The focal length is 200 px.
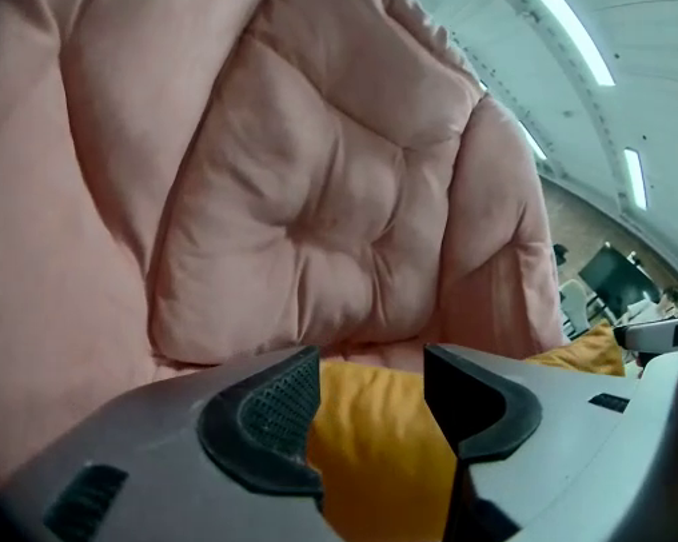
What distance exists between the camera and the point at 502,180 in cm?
24.0

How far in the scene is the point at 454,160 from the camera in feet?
0.88

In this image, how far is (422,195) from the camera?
24.7 cm

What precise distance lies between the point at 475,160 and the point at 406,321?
28.9cm

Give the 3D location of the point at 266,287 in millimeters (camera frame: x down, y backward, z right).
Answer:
(15, -179, -65)

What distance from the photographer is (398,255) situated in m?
0.26

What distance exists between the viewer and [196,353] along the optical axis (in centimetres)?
14.8

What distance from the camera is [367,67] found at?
0.479 feet

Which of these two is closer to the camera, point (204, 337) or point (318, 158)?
point (204, 337)

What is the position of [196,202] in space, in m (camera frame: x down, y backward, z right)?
(-0.048, -0.132, -0.107)

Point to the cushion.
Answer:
(371,454)

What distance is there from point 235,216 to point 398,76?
226 mm

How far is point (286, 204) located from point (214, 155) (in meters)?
0.07

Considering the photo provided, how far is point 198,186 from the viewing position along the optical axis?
0.426 ft

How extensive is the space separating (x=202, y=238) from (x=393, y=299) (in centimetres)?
22.4

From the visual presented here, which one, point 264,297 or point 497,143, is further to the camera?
point 497,143

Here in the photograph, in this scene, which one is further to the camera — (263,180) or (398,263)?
(398,263)

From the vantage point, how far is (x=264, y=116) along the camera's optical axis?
13.5 centimetres
